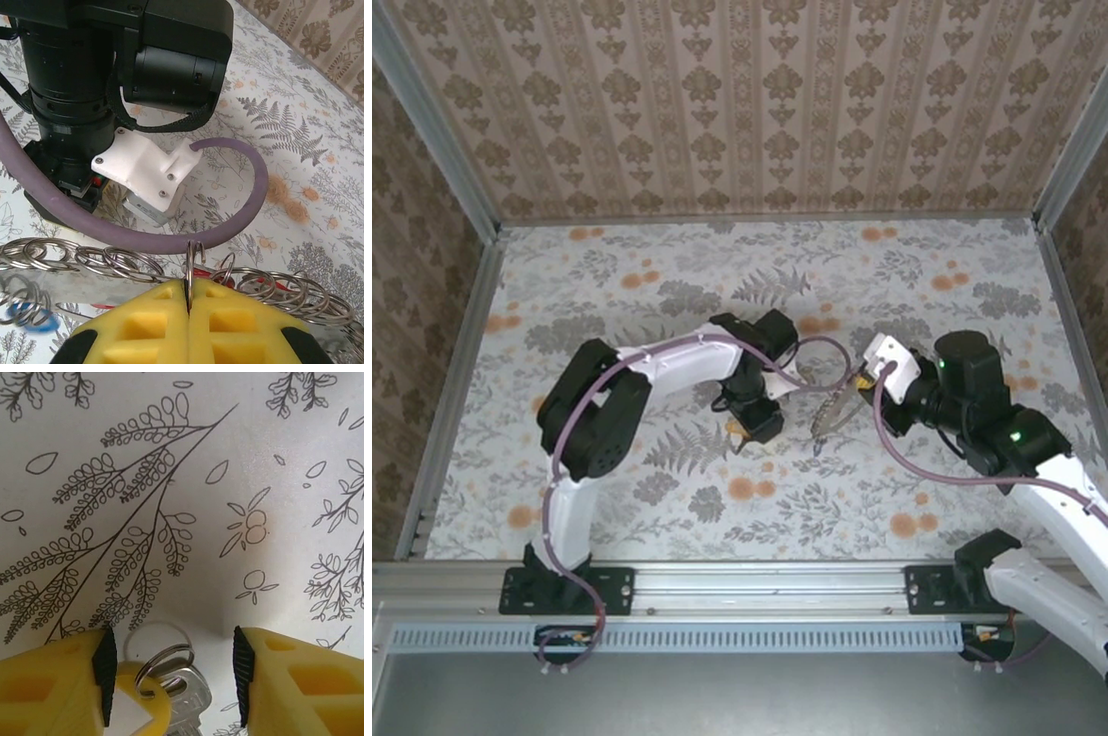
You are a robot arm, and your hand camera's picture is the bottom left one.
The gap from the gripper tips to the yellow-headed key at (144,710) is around 1.0 in.
